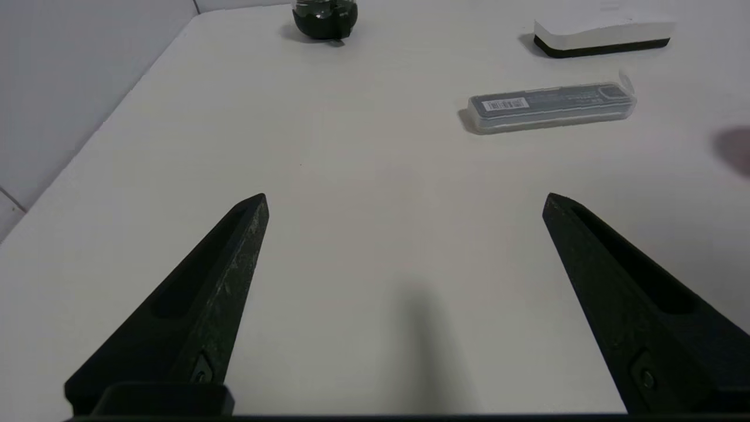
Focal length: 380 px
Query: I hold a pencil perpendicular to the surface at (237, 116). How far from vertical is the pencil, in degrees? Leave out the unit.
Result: 0
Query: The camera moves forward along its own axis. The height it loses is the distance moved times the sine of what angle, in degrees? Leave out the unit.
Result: 47
